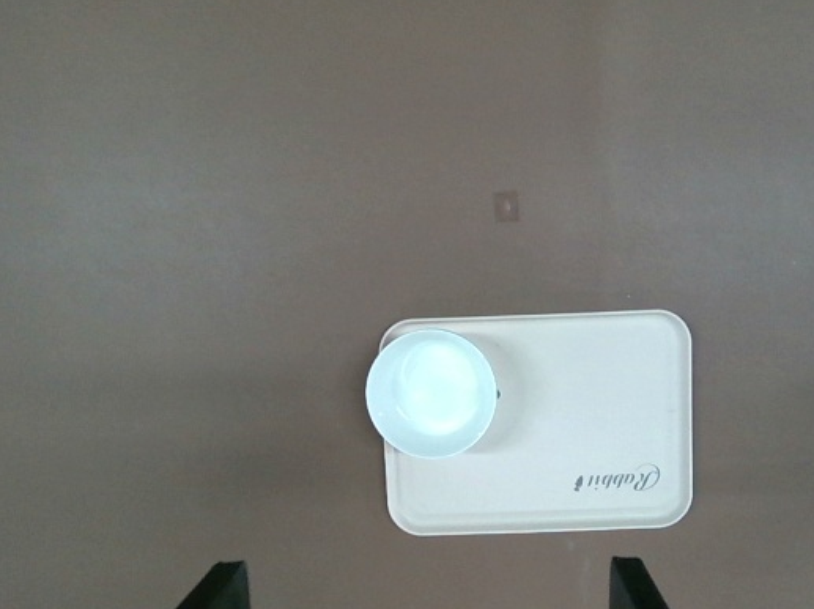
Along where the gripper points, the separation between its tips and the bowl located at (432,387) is 42.7 cm.
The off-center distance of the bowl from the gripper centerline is 2.8 cm to the left.
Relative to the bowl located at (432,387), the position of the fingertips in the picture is lower.
